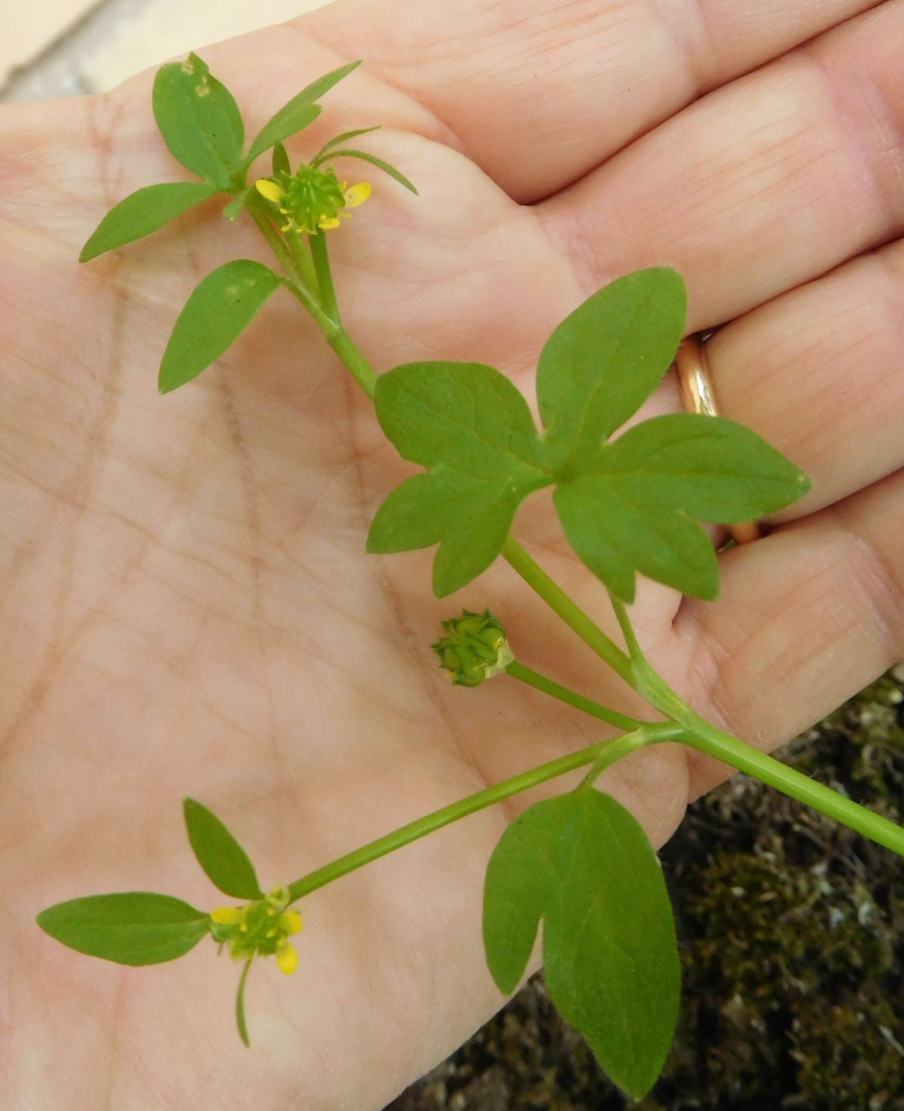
Range to the green stem at 479,802 in centimetres? Answer in a sentence. Looking through the camera, the green stem at 479,802 is about 14.8 centimetres away.
the flower bud further than 20 centimetres from cam
True or false? False.
Give the depth of the green leaf at 590,928 relative to the camera. I need it in centimetres. Answer in a sentence. The distance from the camera to the green leaf at 590,928 is 14.6 centimetres.
Compute the norm of the vector from the three-lobed leaf at 580,455 to the green stem at 479,802. I need it in centimetres. Answer in a sentence. The actual distance between the three-lobed leaf at 580,455 and the green stem at 479,802 is close to 3.5 centimetres.
Need to know the nearer one: the three-lobed leaf at 580,455 or the point at 638,142. Answer in a sentence. Weighing the three-lobed leaf at 580,455 against the point at 638,142 for camera distance, the nearer is the three-lobed leaf at 580,455.
Is the point at 882,191 set back farther from the camera than the yellow flower at 312,198? True or false? True.
How far away from the viewer does the point at 761,535 sit in centimetres? Answer in a sentence. The point at 761,535 appears at a camera distance of 19.1 centimetres.
Estimate depth: the point at 89,361. I need it in centimetres. Answer in a sentence. The camera is separated from the point at 89,361 by 16.8 centimetres.
